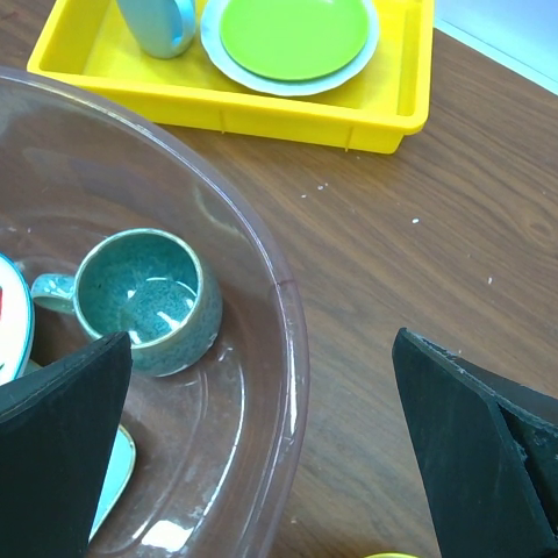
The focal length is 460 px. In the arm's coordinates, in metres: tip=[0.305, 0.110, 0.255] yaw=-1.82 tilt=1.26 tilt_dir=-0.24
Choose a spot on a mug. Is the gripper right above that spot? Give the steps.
Mug: at (142, 297)
Going straight down, the gripper lands at: (266, 419)
Offset right in the picture ≈ -0.107 m
Offset up in the picture ≈ 0.101 m
Picture right, in the arm's axes = (cos(yaw), sin(yaw)) = (cos(-1.82), sin(-1.82)) = (-0.247, -0.969)
Picture up, in the arm's axes = (-sin(yaw), cos(yaw)) = (0.969, -0.247)
Move = offset right × picture right + offset up × picture up = -0.107 × (-0.247, -0.969) + 0.101 × (0.969, -0.247) = (0.124, 0.079) m
Target = tip + move = (0.305, 0.110) + (0.124, 0.079) = (0.429, 0.189) m
Length of the move = √(0.124² + 0.079²) = 0.147 m
Lined up (within 0.02 m)? 0.147 ≥ 0.02, so no
